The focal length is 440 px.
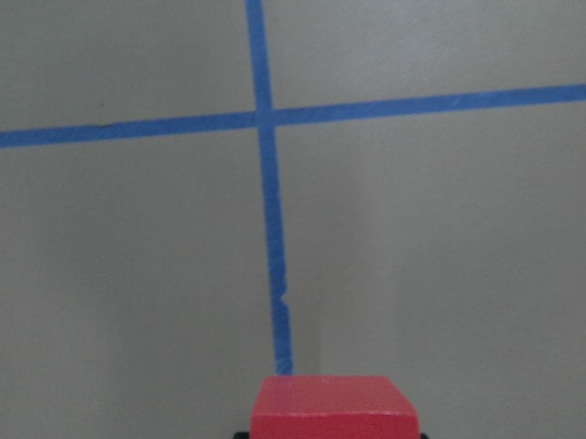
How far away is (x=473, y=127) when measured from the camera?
0.804 feet

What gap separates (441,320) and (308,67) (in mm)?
161

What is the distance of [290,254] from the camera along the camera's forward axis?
243mm

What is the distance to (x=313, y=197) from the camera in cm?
24.5

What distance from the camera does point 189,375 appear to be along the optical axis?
239 millimetres

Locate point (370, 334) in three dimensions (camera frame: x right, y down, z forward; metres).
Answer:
(0.042, 0.063, 0.238)

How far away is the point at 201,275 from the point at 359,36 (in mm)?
164

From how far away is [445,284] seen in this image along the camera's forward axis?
0.239 metres

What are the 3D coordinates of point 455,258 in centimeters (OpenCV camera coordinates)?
(8.9, 2.1, 24.0)

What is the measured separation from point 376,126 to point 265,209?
7.9cm

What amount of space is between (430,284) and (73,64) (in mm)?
243

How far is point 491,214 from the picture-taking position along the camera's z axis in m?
0.241

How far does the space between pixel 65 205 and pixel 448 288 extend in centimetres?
22.1

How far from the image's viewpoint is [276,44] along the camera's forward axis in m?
0.253

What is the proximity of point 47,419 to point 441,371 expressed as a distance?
21.7cm

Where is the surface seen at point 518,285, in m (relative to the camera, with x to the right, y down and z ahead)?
(0.123, 0.036, 0.237)

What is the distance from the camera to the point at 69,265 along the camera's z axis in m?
0.248

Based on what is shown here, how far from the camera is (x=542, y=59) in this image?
0.808 ft
